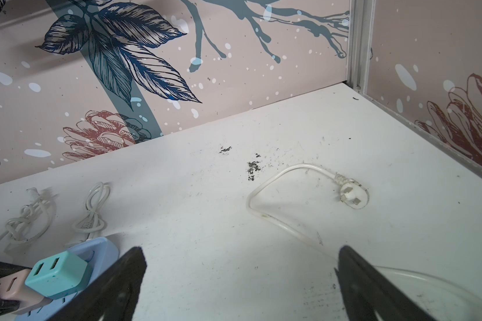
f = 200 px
**Cutting the print down the middle and keeping only the left piece, would you still have most of the teal plug?
a: yes b: no**
a

**Dragging the teal plug to the left in the image: toward the centre or away from the centre?
a: toward the centre b: away from the centre**
b

